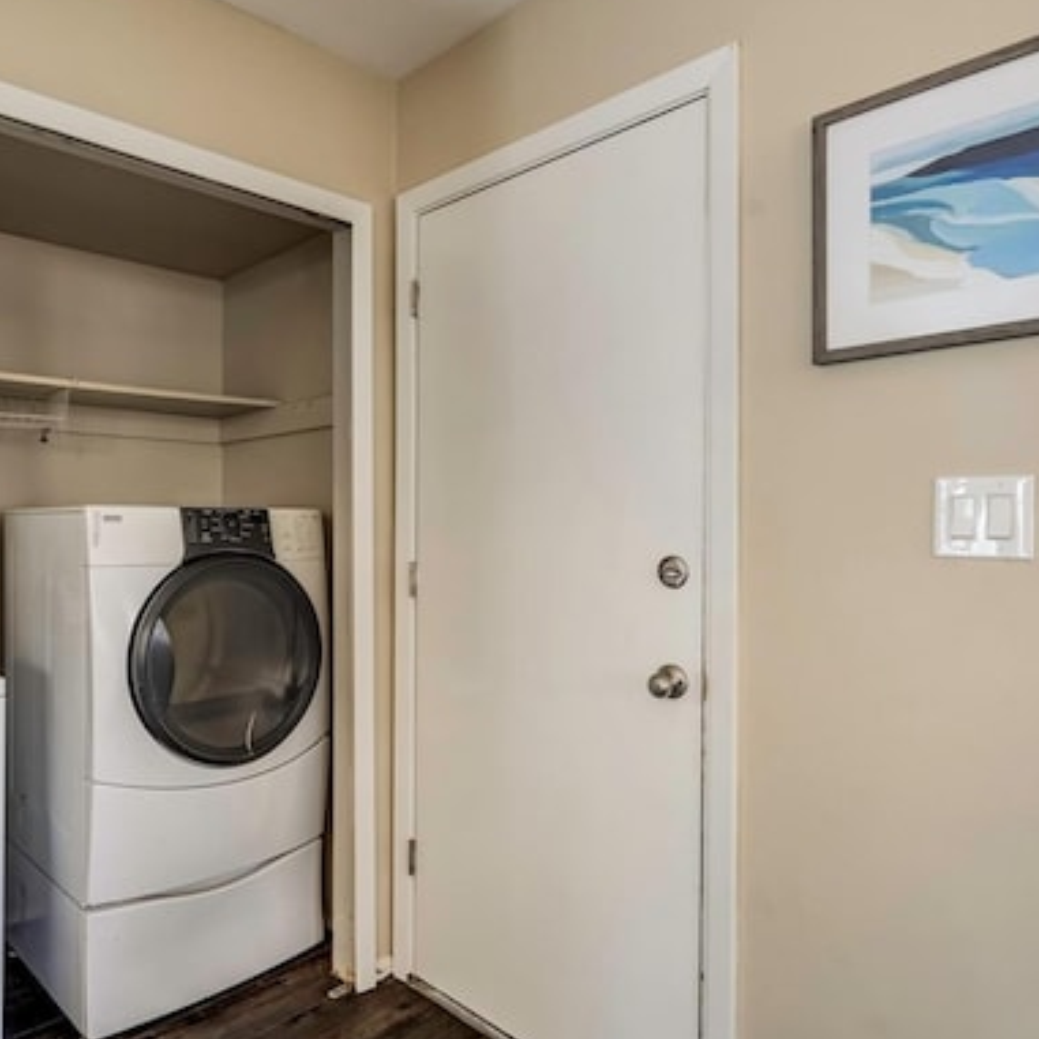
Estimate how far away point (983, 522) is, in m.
1.21
